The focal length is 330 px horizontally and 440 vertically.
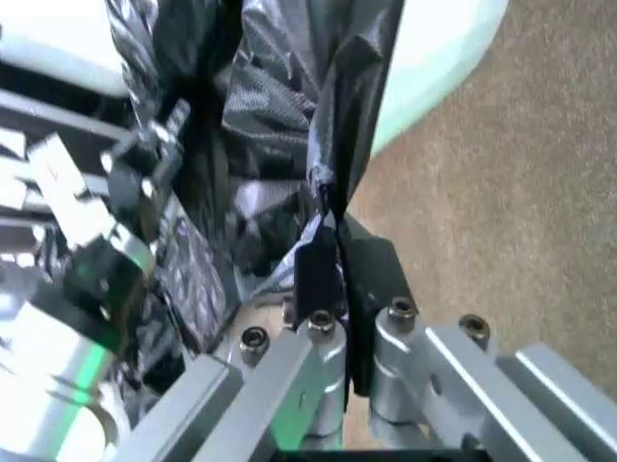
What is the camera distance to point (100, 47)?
0.647m

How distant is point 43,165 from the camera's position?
1.079 ft

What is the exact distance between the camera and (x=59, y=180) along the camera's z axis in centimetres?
33.0

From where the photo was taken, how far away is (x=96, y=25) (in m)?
0.597
